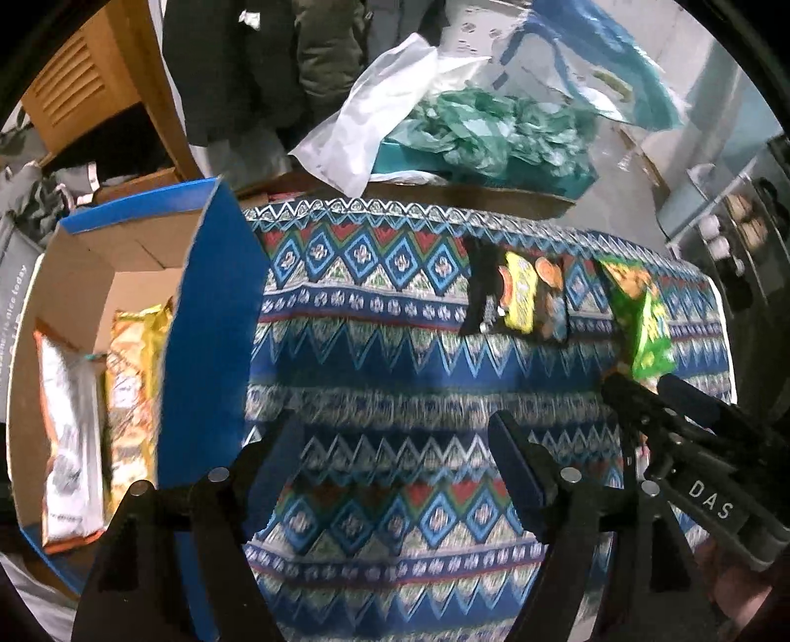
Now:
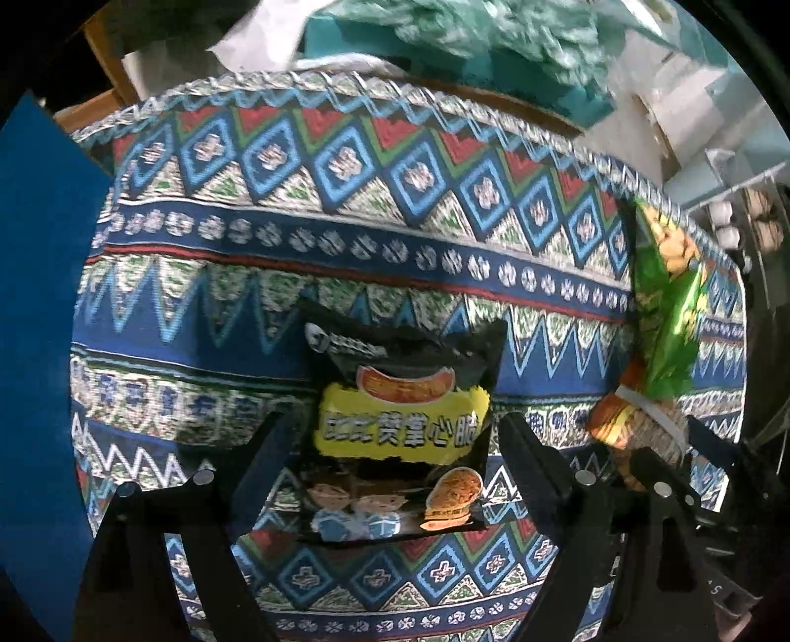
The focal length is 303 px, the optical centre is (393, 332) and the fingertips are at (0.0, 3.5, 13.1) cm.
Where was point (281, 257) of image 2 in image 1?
[365, 316]
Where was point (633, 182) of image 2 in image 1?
[607, 245]
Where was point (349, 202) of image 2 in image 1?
[407, 285]
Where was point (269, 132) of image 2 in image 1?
[355, 240]
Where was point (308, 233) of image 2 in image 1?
[381, 302]
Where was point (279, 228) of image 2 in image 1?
[363, 299]
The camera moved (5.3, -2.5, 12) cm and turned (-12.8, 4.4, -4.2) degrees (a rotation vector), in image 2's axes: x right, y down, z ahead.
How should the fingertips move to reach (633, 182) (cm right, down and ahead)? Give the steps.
Same point in image 1: (607, 245)
Lens distortion: too large to triangulate
Estimated depth ≈ 15.1 cm
Right of the camera ≈ 17.8 cm
Down from the camera ≈ -11.1 cm
From the fingertips = (right, down, depth) - fingertips = (17.8, -11.1, 15.1) - (0.0, 3.5, 13.1) = (17.8, -14.6, 2.0) cm
Is that point where the fingertips would close? no
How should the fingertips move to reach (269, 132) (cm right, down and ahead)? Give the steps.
Same point in image 1: (355, 240)
Lens distortion: too large to triangulate
Estimated depth ≈ 11.6 cm
Right of the camera ≈ -6.1 cm
Down from the camera ≈ -9.9 cm
From the fingertips = (right, down, depth) - fingertips = (-6.1, -9.9, 11.6) - (0.0, 3.5, 13.1) = (-6.1, -13.4, -1.5) cm
Is that point where the fingertips would close? no
